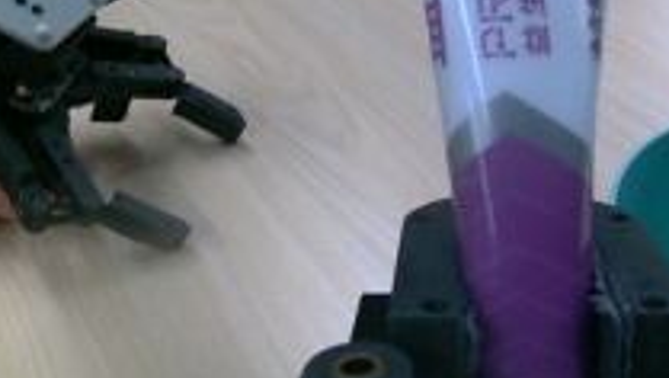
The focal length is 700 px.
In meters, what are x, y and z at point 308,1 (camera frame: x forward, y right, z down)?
(0.531, -0.016, -0.138)

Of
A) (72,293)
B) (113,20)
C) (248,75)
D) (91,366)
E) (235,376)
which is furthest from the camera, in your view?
(113,20)

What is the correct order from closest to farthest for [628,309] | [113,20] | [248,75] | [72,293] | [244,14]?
[628,309] < [72,293] < [248,75] < [244,14] < [113,20]

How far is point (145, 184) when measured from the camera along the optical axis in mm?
433

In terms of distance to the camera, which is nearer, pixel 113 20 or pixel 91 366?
pixel 91 366

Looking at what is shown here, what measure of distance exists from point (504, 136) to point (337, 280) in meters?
0.265

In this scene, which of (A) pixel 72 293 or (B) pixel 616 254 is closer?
(B) pixel 616 254

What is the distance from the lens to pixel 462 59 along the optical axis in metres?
0.081

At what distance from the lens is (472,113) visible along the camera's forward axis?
8.0cm

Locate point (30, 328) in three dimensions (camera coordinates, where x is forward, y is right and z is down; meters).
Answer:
(0.376, -0.149, 0.070)

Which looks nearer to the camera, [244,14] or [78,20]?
[78,20]

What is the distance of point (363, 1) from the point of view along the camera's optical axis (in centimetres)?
51.1

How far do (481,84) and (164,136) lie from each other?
0.399 m

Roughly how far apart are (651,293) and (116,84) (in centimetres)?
36.5

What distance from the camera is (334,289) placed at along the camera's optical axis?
0.335 meters

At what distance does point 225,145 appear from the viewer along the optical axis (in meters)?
0.436

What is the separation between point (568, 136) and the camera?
7.9 centimetres

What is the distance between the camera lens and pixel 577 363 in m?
0.079

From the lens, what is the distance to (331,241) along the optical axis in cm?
35.8

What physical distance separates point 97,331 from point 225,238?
7.5cm

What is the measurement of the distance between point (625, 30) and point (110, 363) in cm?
34.1

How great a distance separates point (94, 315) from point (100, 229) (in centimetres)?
6.1

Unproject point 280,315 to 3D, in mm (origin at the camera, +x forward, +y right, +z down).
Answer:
(335, -24, 60)
